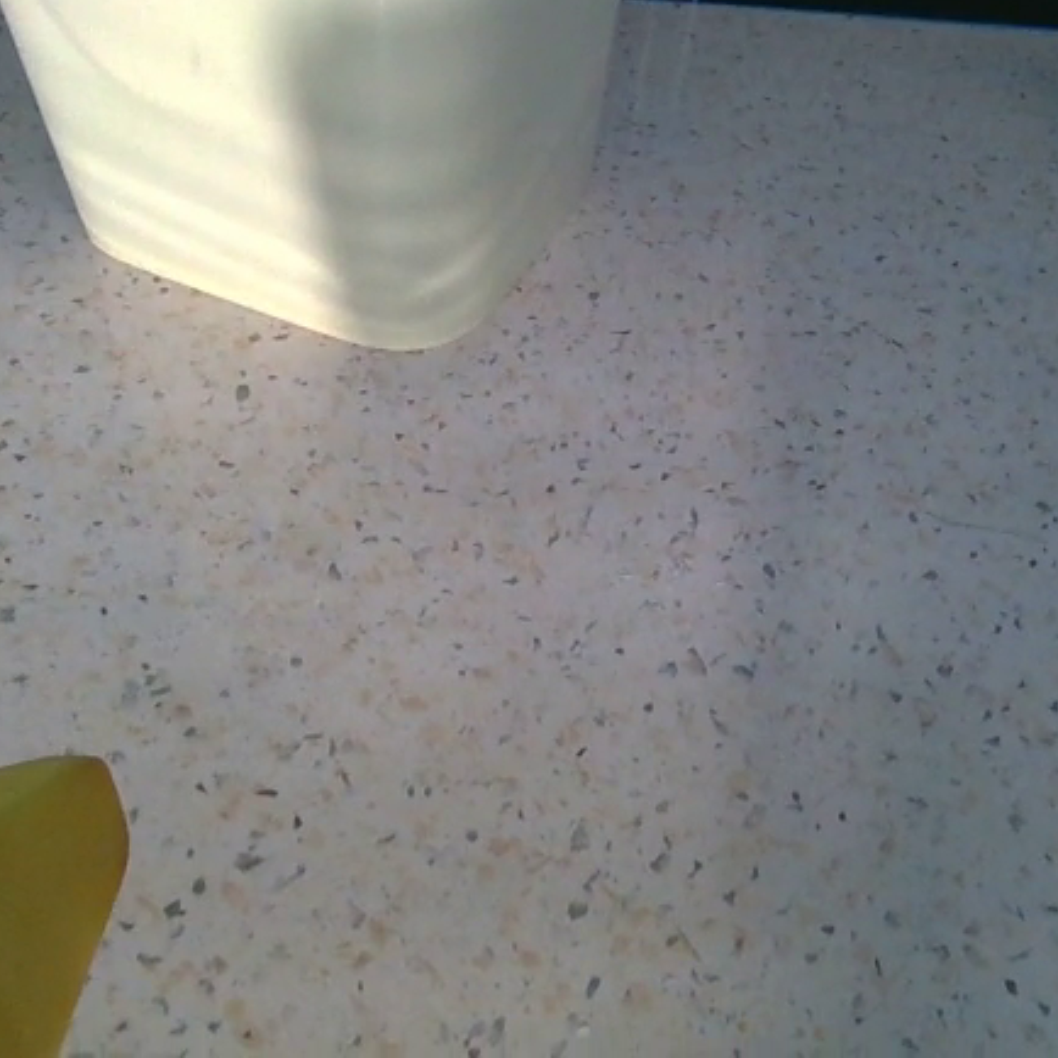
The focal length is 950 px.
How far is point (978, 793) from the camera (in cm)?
17.2
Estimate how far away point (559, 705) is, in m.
0.176
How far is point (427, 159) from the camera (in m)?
0.201
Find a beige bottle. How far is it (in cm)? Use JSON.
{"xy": [323, 96], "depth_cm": 19.0}
